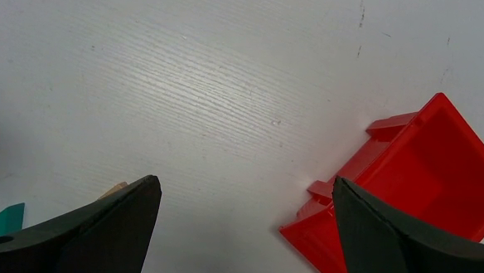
**Question:** During a right-to-left gripper sweep in the camera's view, is the teal block near [9, 219] reached after or before the gripper's present spot?
**Answer:** after

**Question:** Sweeping left in the camera image, does the gripper travel toward or away from the teal block near [9, 219]?
**Answer:** toward

